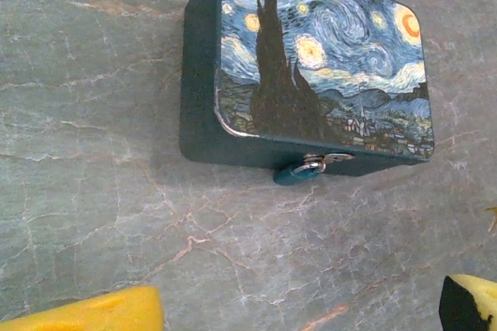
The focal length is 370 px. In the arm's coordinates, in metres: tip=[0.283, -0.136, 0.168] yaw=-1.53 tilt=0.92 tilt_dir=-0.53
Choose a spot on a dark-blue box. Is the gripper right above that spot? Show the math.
Dark-blue box: at (318, 54)
Going straight down, the gripper lands at: (149, 278)
Offset right in the image ≈ 0.070 m
Offset up in the image ≈ 0.133 m
Image right, in the arm's axes = (cos(yaw), sin(yaw)) = (cos(-1.53), sin(-1.53)) = (0.041, -0.999)
Image up, in the arm's axes = (-sin(yaw), cos(yaw)) = (0.999, 0.041)
Move = offset right · image right + offset up · image up = 0.070 · (0.041, -0.999) + 0.133 · (0.999, 0.041) = (0.136, -0.064) m
Target = tip + move = (0.283, -0.136) + (0.136, -0.064) = (0.419, -0.200) m
Distance to move = √(0.136² + (-0.064)²) = 0.150 m
Lined up (within 0.02 m)? 0.150 ≥ 0.02, so no
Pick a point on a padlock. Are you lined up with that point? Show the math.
Padlock: at (300, 170)
Going straight down, the gripper lands at: (149, 278)
Offset right in the image ≈ 0.087 m
Offset up in the image ≈ 0.071 m
Image right, in the arm's axes = (cos(yaw), sin(yaw)) = (cos(-1.53), sin(-1.53)) = (0.041, -0.999)
Image up, in the arm's axes = (-sin(yaw), cos(yaw)) = (0.999, 0.041)
Move = offset right · image right + offset up · image up = 0.087 · (0.041, -0.999) + 0.071 · (0.999, 0.041) = (0.074, -0.084) m
Target = tip + move = (0.283, -0.136) + (0.074, -0.084) = (0.357, -0.220) m
Distance to move = √(0.074² + (-0.084)²) = 0.112 m
Lined up (within 0.02 m)? 0.112 ≥ 0.02, so no
